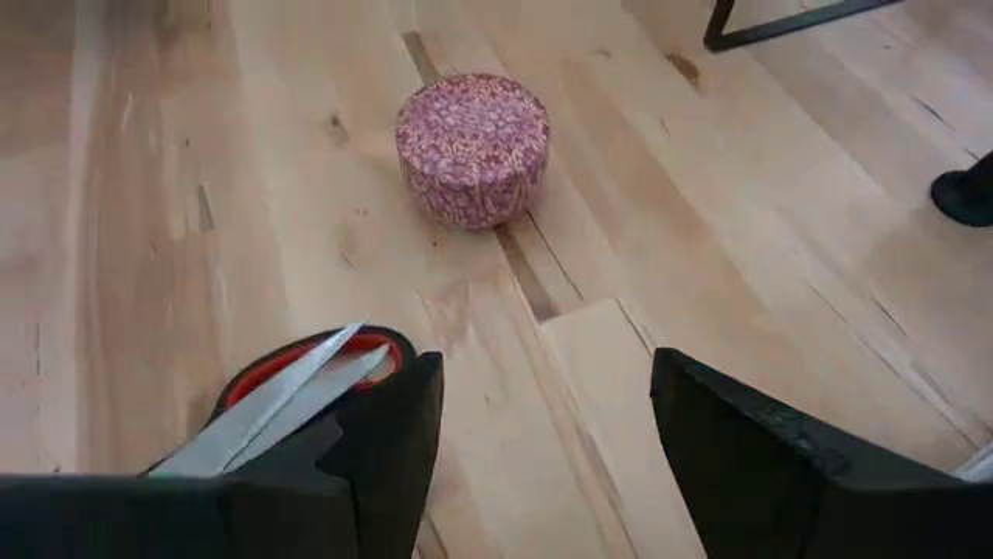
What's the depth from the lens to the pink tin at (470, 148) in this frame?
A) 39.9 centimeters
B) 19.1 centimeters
B
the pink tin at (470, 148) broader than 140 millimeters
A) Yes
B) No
B
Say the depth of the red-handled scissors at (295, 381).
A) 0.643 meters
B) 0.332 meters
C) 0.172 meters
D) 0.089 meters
C
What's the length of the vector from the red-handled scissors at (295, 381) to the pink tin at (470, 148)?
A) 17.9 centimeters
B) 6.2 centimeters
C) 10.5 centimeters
C
